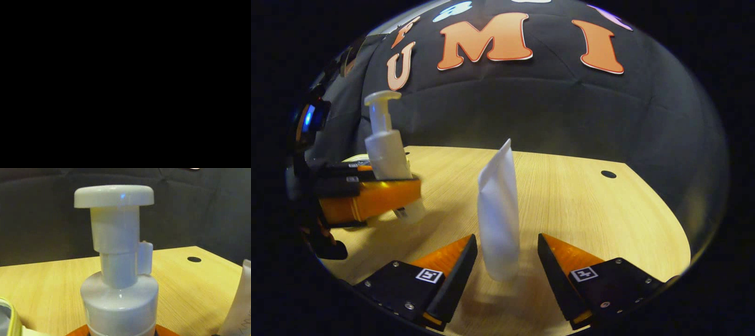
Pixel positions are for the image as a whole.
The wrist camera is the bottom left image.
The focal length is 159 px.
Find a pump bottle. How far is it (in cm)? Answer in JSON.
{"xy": [119, 310], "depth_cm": 8.1}
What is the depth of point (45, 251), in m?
0.489
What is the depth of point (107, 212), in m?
0.073
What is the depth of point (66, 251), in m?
0.513
